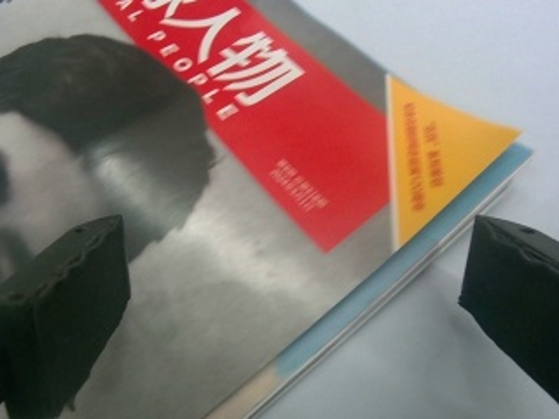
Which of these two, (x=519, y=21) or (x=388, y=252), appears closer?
(x=388, y=252)

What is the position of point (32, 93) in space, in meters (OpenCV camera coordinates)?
(-0.093, -0.044, 0.137)

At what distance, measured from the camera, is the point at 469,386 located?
9.9 centimetres

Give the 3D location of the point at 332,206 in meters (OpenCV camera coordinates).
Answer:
(0.016, -0.001, 0.119)

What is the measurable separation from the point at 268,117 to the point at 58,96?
0.259 ft

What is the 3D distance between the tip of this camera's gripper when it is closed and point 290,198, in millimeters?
12

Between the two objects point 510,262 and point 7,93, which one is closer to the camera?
point 510,262

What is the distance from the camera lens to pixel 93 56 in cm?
14.6

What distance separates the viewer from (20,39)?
150 millimetres

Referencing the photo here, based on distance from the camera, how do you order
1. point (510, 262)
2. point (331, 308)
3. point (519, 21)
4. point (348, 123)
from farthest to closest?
point (519, 21), point (348, 123), point (331, 308), point (510, 262)

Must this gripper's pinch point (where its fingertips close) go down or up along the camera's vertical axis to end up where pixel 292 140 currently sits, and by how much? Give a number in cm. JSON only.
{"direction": "up", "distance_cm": 3.0}

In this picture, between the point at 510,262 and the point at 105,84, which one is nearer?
the point at 510,262

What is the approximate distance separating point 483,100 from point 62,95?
15.6 cm

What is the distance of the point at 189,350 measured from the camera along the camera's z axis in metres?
0.100

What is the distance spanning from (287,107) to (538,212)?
3.45 inches

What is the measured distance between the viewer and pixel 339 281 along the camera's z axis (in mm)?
110

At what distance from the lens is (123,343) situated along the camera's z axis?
0.100 metres

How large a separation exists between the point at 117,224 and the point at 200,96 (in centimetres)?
7.1

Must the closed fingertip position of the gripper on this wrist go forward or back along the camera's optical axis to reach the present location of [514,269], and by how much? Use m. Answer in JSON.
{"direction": "back", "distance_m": 0.038}

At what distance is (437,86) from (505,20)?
52 mm

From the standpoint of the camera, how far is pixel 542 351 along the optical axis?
0.231 feet

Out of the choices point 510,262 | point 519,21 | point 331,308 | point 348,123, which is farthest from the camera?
point 519,21

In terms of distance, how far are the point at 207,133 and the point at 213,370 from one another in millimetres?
77

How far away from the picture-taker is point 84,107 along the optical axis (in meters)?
0.135

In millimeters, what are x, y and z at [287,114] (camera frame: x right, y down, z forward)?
(3, -34, 135)

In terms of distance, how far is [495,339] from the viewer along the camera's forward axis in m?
0.082

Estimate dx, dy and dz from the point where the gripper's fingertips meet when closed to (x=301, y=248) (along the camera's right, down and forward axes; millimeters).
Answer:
(3, 5, 2)
